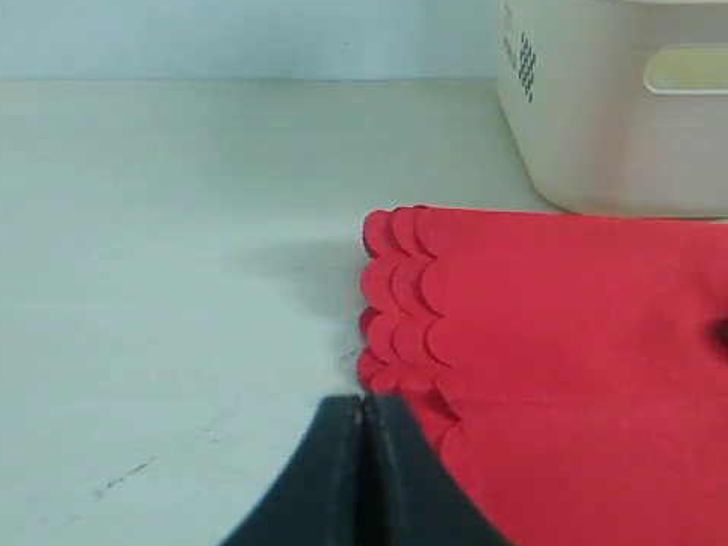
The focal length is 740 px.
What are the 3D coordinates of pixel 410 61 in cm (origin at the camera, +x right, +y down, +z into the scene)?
(4.1, -18.6, 65.0)

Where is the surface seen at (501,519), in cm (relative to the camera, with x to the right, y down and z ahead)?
(5.4, 9.7, 29.8)

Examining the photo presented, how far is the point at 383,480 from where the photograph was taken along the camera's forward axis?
9.0 cm

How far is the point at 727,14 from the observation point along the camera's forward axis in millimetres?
381

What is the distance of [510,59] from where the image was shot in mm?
538

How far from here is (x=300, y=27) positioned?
63.2 cm

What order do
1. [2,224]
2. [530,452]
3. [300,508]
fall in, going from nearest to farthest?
[300,508] → [530,452] → [2,224]

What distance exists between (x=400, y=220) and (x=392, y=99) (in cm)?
23.3

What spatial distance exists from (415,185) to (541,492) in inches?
10.18

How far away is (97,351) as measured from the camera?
384 millimetres

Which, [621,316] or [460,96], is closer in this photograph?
[621,316]

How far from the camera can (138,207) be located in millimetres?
492

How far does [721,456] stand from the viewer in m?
0.323

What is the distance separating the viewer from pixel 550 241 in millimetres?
428

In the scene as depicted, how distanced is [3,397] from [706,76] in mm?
531

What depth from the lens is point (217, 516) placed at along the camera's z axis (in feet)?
1.008

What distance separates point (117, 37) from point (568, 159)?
1.325ft

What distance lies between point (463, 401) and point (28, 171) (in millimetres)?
365

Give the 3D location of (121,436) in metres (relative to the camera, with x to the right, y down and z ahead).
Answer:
(-0.109, 0.074, 0.340)

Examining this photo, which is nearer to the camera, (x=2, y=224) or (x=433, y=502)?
(x=433, y=502)

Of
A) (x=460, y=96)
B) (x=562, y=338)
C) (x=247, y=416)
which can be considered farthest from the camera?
(x=460, y=96)

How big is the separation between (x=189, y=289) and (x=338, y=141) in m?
0.197

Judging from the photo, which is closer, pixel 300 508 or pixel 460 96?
pixel 300 508
